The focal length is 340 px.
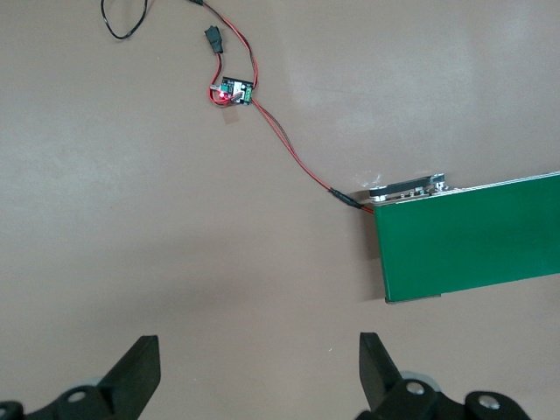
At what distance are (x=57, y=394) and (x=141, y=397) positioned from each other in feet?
2.15

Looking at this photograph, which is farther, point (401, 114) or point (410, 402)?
point (401, 114)

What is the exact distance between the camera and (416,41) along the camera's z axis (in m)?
0.52

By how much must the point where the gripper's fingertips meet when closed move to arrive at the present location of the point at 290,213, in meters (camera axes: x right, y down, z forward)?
(0.022, -0.064, 0.400)

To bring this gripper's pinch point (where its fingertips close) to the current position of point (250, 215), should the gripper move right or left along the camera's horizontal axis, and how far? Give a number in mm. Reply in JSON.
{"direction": "left", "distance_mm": 43}

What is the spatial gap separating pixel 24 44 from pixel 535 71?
80.0 cm

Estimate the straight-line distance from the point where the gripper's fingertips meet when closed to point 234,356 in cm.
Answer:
48.4

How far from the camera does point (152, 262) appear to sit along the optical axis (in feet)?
1.90

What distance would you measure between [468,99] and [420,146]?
0.10 meters

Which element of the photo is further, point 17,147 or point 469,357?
point 469,357

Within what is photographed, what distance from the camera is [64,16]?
0.52m

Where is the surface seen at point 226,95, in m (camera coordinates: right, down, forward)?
(-0.088, -0.184, 0.528)

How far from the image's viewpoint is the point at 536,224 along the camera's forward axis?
489mm

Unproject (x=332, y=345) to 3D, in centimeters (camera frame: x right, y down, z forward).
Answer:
(8.9, 23.2, 59.7)

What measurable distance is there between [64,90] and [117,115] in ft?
0.30

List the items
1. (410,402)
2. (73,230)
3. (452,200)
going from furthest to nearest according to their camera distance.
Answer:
1. (73,230)
2. (452,200)
3. (410,402)

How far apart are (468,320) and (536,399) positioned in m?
0.20

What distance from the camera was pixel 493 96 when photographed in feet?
1.75

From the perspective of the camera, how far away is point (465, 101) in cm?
53.4

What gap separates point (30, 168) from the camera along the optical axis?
1.826ft

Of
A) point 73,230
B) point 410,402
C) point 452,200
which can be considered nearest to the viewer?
point 410,402

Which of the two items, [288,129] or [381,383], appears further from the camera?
[288,129]

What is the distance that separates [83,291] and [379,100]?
0.59 meters

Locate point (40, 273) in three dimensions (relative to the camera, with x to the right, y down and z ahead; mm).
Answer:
(-421, 104, 584)

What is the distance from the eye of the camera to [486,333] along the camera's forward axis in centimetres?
59.1

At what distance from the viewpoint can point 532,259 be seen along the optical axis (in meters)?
0.49

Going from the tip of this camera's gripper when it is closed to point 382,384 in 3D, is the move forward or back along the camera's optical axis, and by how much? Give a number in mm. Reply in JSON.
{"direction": "back", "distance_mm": 50}
